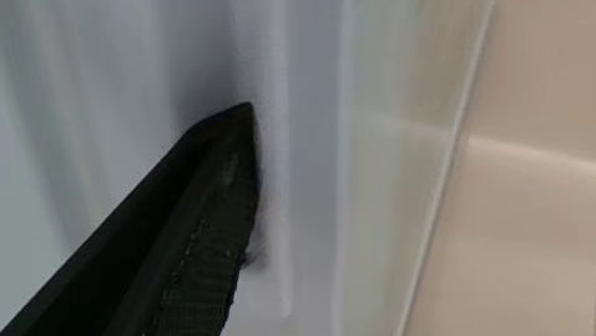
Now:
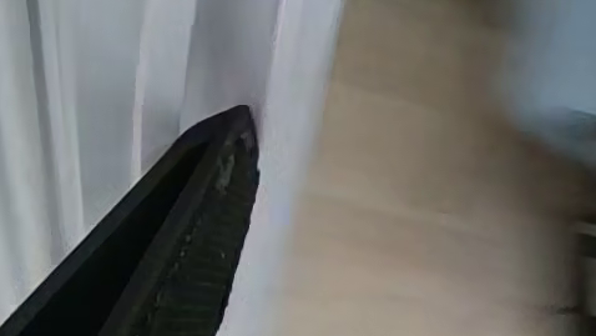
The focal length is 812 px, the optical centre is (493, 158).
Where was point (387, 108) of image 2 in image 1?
out of view
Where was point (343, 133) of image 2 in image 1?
out of view
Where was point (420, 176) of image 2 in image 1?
out of view
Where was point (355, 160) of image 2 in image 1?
out of view
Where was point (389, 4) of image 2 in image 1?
out of view
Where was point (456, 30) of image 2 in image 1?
out of view
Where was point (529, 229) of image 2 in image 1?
out of view
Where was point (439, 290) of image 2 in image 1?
out of view
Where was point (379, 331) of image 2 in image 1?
out of view
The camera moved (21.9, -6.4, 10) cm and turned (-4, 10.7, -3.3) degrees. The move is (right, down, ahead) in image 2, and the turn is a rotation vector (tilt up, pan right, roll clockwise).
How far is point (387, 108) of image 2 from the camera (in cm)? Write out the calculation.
Match in image 1: out of view, so can't triangulate
Depth ≈ 182.5 cm
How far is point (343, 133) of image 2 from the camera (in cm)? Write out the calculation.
Match in image 1: out of view, so can't triangulate
Depth ≈ 172.9 cm
